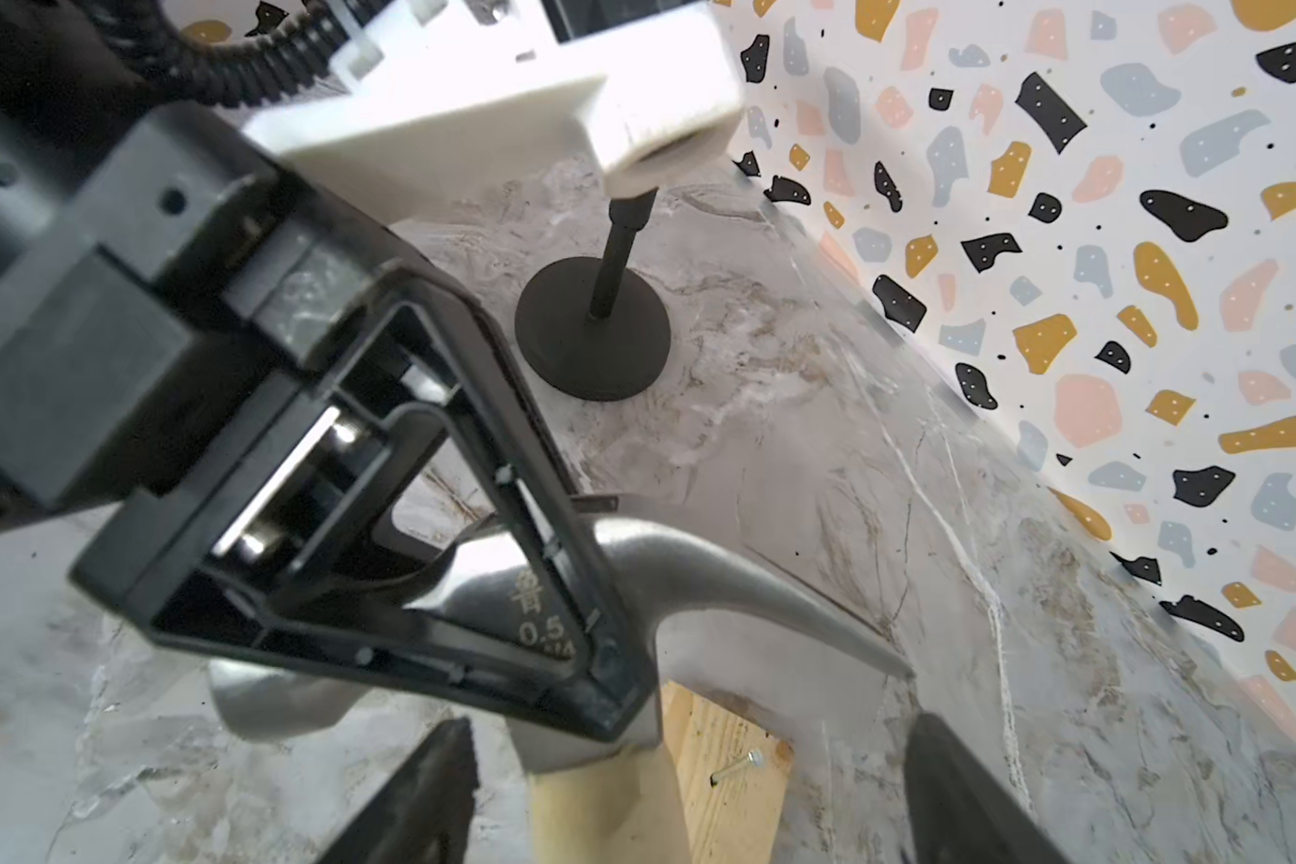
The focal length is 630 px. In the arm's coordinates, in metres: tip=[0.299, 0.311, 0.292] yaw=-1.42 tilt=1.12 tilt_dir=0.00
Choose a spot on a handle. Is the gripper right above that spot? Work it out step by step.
Handle: pixel (608, 821)
Spot straight below the gripper: (638, 786)
Error right in the picture: about -0.004 m
Error up in the picture: about -0.005 m
Picture right, in the arm's axes = (cos(yaw), sin(yaw)) = (cos(-1.42), sin(-1.42)) = (0.150, -0.989)
Picture up, in the arm's axes = (-sin(yaw), cos(yaw)) = (0.989, 0.150)
Move = error right * picture right + error up * picture up = -0.004 * (0.150, -0.989) + (-0.005) * (0.989, 0.150) = (-0.006, 0.003) m
Target = tip + move = (0.299, 0.311) + (-0.006, 0.003) = (0.293, 0.314) m
Distance to move = sqrt((-0.006)^2 + 0.003^2) = 0.007 m
Lined up (within 0.02 m)? 0.007 < 0.02, so yes
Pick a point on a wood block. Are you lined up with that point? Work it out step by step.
Wood block: pixel (733, 812)
Spot straight below the gripper: (638, 786)
Error right in the picture: about 0.093 m
Error up in the picture: about 0.014 m (measured parallel to the ground, though from here the point appears below the landing spot)
Picture right, in the arm's axes = (cos(yaw), sin(yaw)) = (cos(-1.42), sin(-1.42)) = (0.150, -0.989)
Picture up, in the arm's axes = (-sin(yaw), cos(yaw)) = (0.989, 0.150)
Move = error right * picture right + error up * picture up = 0.093 * (0.150, -0.989) + 0.014 * (0.989, 0.150) = (0.028, -0.090) m
Target = tip + move = (0.299, 0.311) + (0.028, -0.090) = (0.327, 0.221) m
Distance to move = sqrt(0.028^2 + (-0.090)^2) = 0.094 m
Lined up (within 0.02 m)? 0.094 >= 0.02, so no
